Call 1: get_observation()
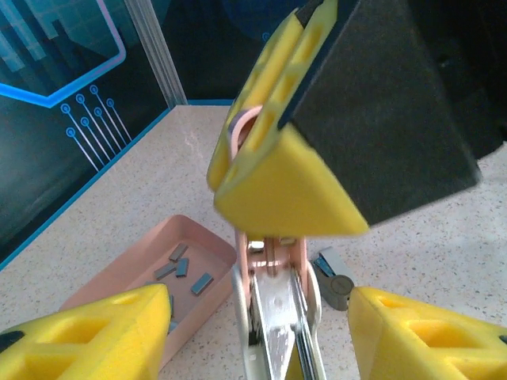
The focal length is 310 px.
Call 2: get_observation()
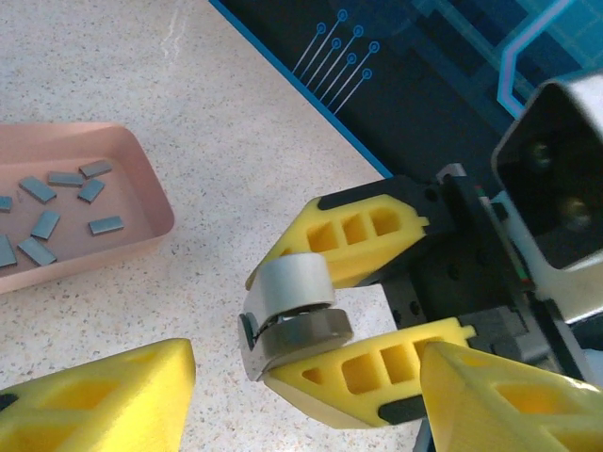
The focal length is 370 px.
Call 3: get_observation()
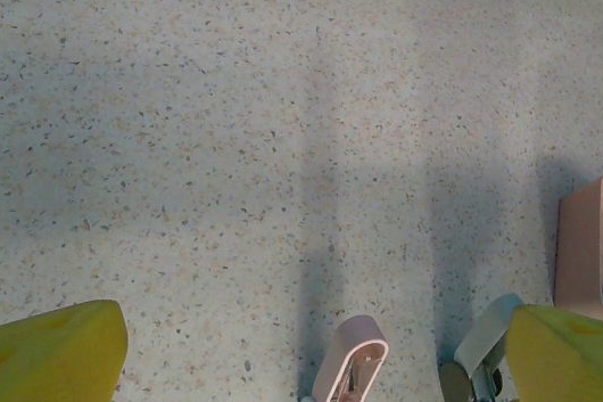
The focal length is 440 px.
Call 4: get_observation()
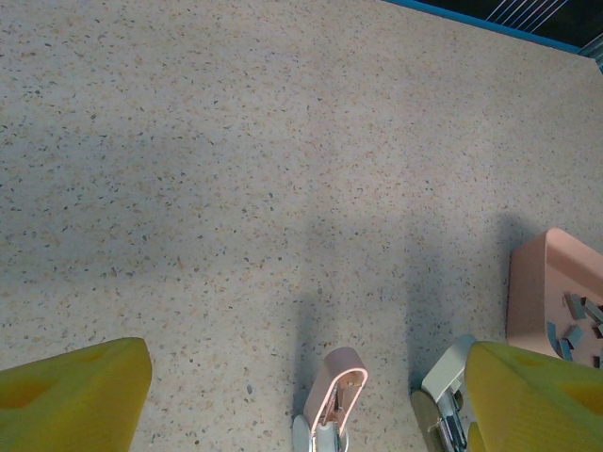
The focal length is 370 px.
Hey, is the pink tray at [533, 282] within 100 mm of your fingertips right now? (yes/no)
No
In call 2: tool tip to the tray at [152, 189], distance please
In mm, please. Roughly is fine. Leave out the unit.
299
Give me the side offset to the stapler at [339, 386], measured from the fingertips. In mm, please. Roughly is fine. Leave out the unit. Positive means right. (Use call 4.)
+19
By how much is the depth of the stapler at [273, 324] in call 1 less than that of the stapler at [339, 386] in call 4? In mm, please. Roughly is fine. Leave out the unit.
106
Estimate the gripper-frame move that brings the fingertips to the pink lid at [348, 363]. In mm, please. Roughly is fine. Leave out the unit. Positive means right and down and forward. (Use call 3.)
+16, +105, +76
